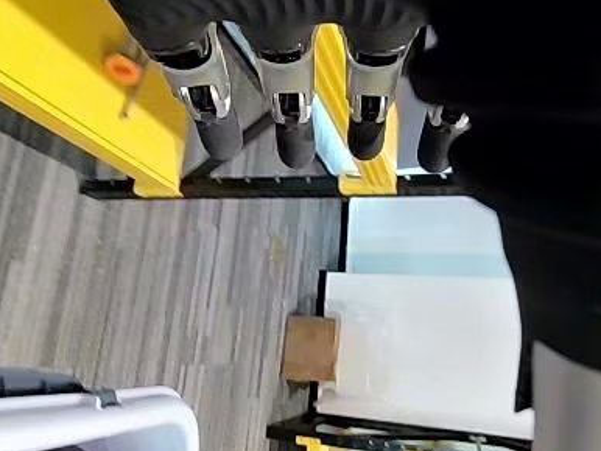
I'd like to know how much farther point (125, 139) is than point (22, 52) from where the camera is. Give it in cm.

13.5 cm

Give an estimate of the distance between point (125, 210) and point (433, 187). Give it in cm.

58.1 cm

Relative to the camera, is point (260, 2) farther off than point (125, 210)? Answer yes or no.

no

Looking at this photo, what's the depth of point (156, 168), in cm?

74.3 cm

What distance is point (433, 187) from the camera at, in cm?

67.8 cm

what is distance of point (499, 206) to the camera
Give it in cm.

6.2 cm

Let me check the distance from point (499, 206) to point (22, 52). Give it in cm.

61.1 cm

